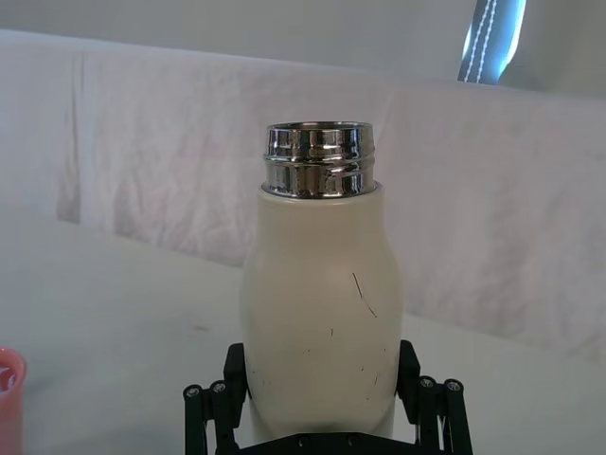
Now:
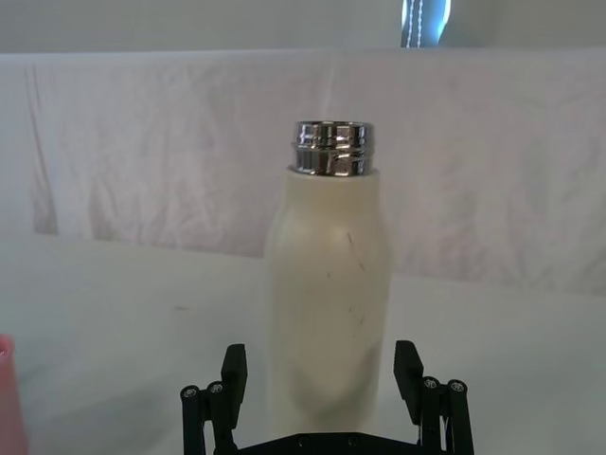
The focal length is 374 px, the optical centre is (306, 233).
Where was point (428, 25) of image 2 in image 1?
[490, 59]
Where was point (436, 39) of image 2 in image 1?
[497, 75]
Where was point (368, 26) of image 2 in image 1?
[427, 52]
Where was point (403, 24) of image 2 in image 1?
[464, 55]
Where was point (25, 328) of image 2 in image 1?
[34, 327]
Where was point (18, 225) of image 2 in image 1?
[42, 207]
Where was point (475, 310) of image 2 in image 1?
[517, 376]
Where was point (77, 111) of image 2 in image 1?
[118, 101]
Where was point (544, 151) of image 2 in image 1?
out of view
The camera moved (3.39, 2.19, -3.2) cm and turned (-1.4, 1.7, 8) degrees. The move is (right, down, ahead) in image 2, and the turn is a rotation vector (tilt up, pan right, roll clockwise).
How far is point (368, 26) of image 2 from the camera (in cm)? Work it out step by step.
In image 1: (427, 52)
Lens distortion: small
With the camera's turn undone = (427, 52) rotated by (1.4, -1.7, -8) degrees = (389, 28)
Parallax in x = 389 − 368 = 21 px
Pixels from centre = 389 − 306 = 83 px
Depth = (focal length × move right − pixels from centre × move ahead) / parallax = (374 × 3.39 − 83 × (-3.2)) / 21 = (1267.86 − (-265.6)) / 21 = 1533.46 / 21 = 73.0 cm
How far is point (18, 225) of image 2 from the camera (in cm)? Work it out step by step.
In image 1: (42, 207)
Lens distortion: small
With the camera's turn undone = (42, 207) rotated by (1.4, -1.7, -8) degrees = (23, 236)
Parallax in y = 236 − 225 = 11 px
Pixels from centre = 236 − 233 = 3 px
Depth = (focal length × move down − pixels from centre × move ahead) / parallax = (374 × 2.19 − 3 × (-3.2)) / 11 = (819.06 − (-9.6)) / 11 = 828.66 / 11 = 75.3 cm
